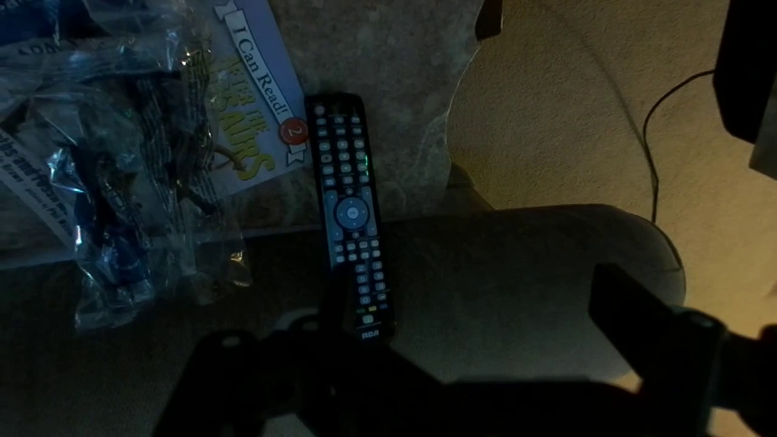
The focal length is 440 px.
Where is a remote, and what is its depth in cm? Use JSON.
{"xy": [349, 206], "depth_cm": 35.2}
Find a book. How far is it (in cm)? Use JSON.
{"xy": [260, 91], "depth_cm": 36.0}
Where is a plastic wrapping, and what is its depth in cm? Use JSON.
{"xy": [139, 158], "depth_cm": 30.7}
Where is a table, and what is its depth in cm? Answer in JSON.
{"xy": [395, 71], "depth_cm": 39.2}
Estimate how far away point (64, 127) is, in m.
0.292
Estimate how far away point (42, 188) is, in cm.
33.9
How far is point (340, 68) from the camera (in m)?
0.375
